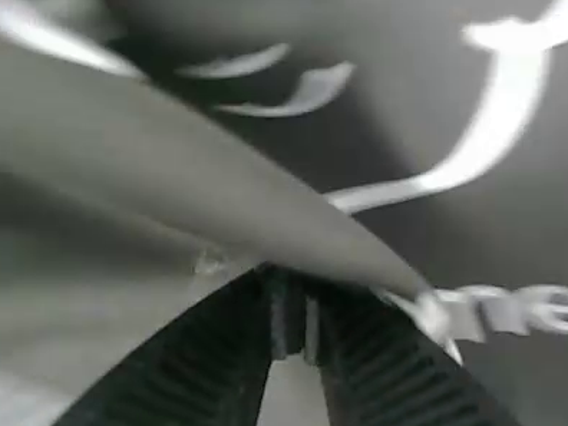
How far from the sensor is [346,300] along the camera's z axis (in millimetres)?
119

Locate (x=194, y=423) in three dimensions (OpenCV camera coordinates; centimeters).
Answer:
(-1.2, 2.8, 9.0)

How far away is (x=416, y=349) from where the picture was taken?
0.104 metres

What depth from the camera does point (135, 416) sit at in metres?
0.090

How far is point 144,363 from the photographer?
0.330ft

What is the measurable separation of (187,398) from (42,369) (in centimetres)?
6.2

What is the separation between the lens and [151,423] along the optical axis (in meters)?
0.089

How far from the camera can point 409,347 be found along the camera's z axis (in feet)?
0.343

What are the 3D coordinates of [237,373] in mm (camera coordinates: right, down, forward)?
(-7, 24, 101)

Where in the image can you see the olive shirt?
(349,98)

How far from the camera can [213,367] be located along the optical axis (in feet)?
0.333

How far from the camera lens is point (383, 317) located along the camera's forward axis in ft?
0.370
